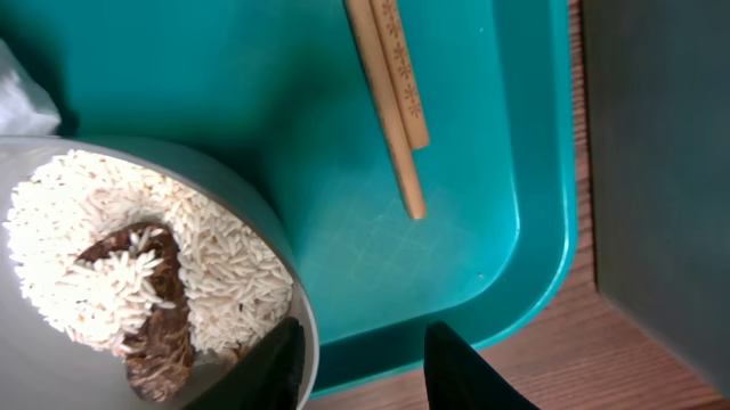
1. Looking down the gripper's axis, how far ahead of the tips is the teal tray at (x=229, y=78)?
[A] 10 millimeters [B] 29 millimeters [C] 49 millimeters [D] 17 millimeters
C
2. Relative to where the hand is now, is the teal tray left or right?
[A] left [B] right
A
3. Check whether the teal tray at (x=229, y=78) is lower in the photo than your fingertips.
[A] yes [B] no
B
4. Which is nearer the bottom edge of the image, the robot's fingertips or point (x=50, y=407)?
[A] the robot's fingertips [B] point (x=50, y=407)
B
